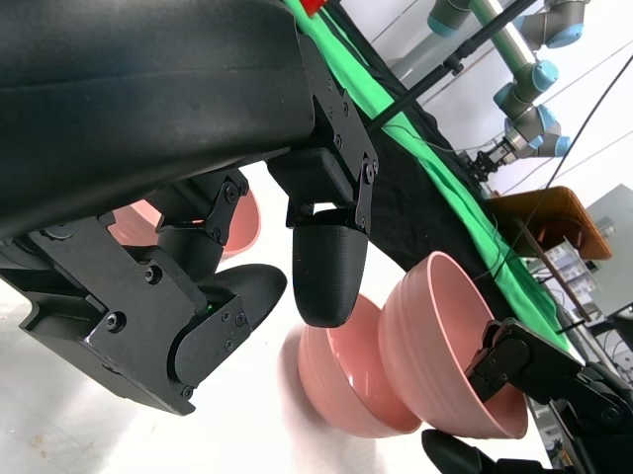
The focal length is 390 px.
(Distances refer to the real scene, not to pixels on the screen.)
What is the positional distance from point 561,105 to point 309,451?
7.341 feet

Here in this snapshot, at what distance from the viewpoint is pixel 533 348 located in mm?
198

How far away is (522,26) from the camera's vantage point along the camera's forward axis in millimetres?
1953

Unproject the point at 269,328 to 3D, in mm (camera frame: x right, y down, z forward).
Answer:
(-42, 73, 315)

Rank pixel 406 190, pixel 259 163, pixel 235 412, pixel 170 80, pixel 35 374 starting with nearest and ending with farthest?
1. pixel 170 80
2. pixel 35 374
3. pixel 235 412
4. pixel 259 163
5. pixel 406 190

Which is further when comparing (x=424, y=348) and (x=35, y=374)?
(x=424, y=348)

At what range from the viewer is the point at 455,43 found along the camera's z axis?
1957mm

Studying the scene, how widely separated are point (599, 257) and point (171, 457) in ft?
3.94

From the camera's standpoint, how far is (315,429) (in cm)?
28.5

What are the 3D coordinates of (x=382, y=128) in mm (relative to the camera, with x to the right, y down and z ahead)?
(135, -243, 878)

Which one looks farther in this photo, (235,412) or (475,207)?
(475,207)

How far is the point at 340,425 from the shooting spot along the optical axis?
273mm

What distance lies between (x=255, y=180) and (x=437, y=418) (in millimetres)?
320

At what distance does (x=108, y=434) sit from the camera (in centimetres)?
18.0

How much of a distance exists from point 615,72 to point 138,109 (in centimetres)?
244.5

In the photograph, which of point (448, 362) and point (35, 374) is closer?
point (35, 374)

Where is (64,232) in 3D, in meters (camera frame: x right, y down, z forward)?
(-0.046, -0.001, 0.070)

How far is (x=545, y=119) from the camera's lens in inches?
46.43

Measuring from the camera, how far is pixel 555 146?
1.39 meters

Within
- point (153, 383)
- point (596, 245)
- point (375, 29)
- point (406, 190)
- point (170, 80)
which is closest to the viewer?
point (170, 80)

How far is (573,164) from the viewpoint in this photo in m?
2.05

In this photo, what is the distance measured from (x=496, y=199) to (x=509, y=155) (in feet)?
0.52

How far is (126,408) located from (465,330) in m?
0.25
